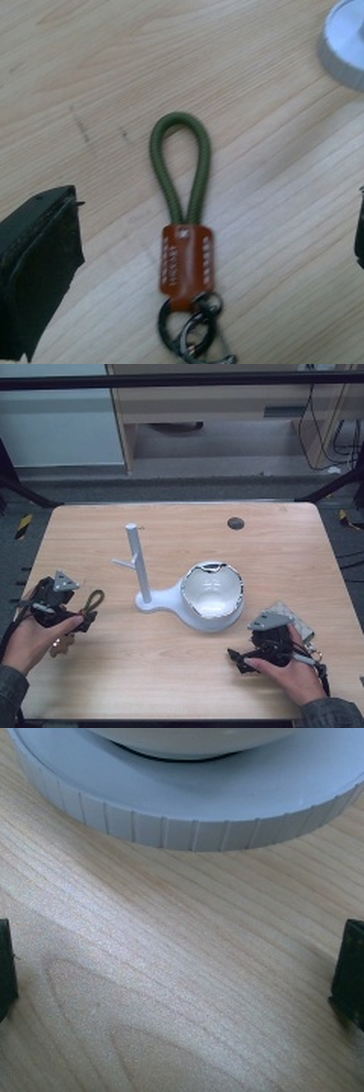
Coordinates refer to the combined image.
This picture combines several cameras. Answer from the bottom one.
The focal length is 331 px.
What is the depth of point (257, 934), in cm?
10.2
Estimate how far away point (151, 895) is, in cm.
10.9
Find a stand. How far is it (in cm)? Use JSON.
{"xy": [203, 806], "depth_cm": 11.0}
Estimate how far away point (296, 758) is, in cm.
12.0
